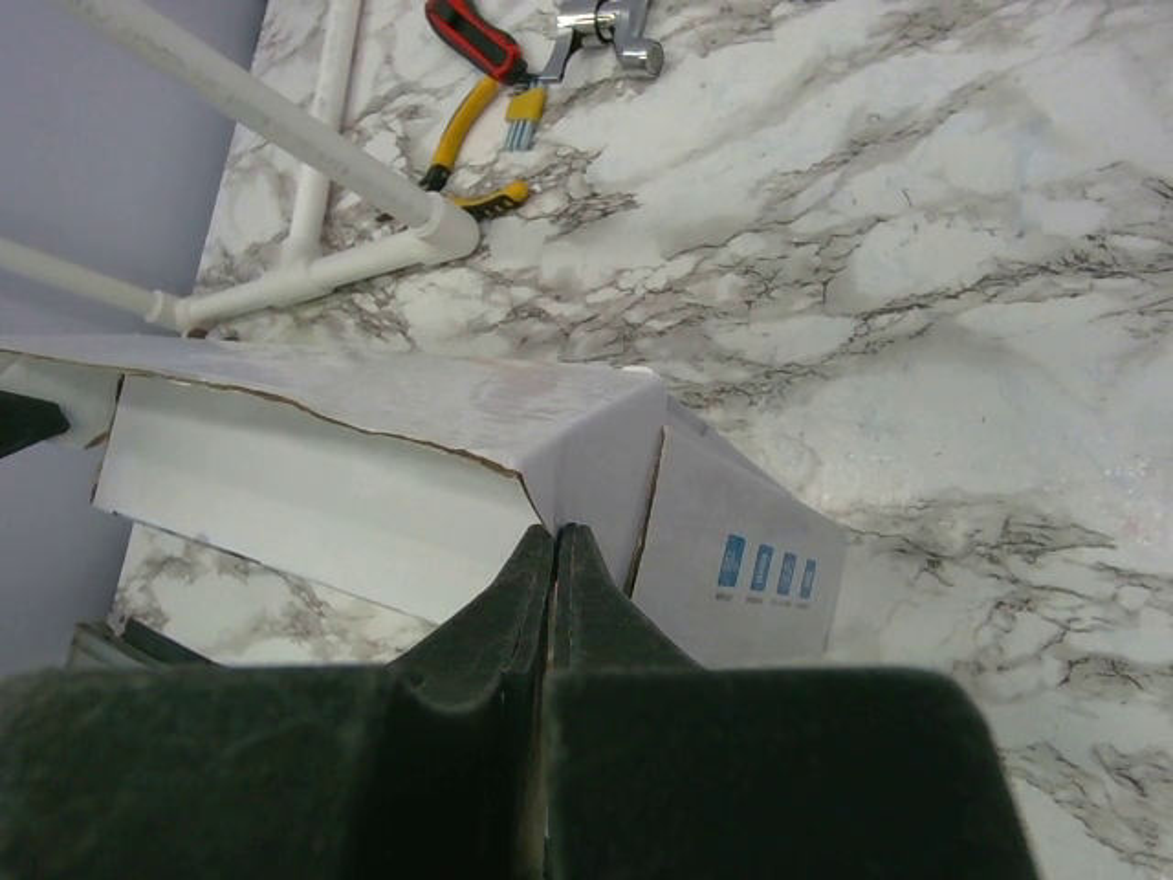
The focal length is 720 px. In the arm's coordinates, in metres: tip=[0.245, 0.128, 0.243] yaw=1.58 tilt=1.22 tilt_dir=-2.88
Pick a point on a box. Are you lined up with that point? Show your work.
Box: at (376, 475)
Where the gripper would land if lowered vertically: (669, 558)
Offset right in the image ≈ -0.083 m
Offset up in the image ≈ 0.028 m
Image right, in the arm's axes = (cos(yaw), sin(yaw)) = (cos(1.58), sin(1.58)) = (-0.009, 1.000)
Image up, in the arm's axes = (-sin(yaw), cos(yaw)) = (-1.000, -0.009)
Move = offset right × image right + offset up × image up = -0.083 × (-0.009, 1.000) + 0.028 × (-1.000, -0.009) = (-0.027, -0.083) m
Goal = tip + move = (0.245, 0.128) + (-0.027, -0.083) = (0.218, 0.045) m
Length of the move = √((-0.027)² + (-0.083)²) = 0.087 m
Lined up (within 0.02 m)? 0.087 ≥ 0.02, so no
